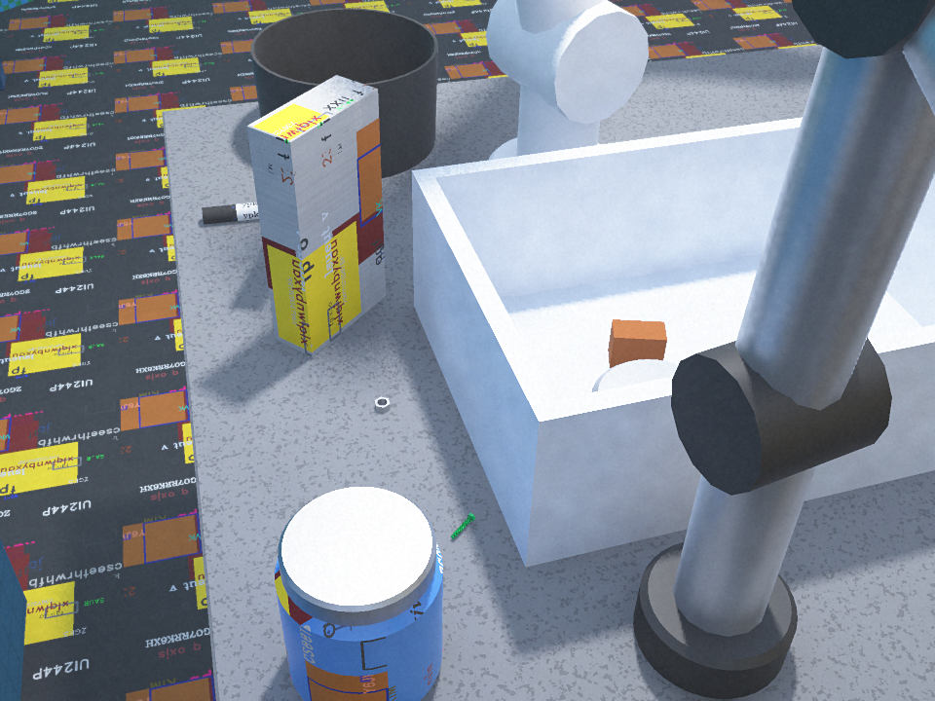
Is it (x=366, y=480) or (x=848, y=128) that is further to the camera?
(x=366, y=480)

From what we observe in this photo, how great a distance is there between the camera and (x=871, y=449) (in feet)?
2.067

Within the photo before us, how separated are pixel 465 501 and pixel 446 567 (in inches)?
2.04

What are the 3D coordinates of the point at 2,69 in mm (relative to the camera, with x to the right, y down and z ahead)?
(-1204, -727, 2635)

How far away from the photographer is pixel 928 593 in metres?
0.593

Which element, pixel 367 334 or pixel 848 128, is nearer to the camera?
pixel 848 128

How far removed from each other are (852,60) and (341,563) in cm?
30.6

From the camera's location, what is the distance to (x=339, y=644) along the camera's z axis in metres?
0.472

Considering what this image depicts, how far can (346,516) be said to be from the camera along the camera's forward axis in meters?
0.500

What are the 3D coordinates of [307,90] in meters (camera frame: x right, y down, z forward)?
(-0.137, -0.222, 0.869)

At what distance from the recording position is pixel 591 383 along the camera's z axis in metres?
0.721

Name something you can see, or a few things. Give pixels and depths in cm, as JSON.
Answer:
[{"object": "jar", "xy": [360, 597], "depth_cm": 46.4}, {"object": "block", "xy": [636, 341], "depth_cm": 71.6}]

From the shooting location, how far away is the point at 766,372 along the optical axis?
0.416 m

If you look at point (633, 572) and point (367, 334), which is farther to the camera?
point (367, 334)

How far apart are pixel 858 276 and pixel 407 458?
1.176 feet

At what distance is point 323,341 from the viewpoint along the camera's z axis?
2.443ft

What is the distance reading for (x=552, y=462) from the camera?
547 millimetres

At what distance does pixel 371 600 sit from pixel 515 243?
0.366m
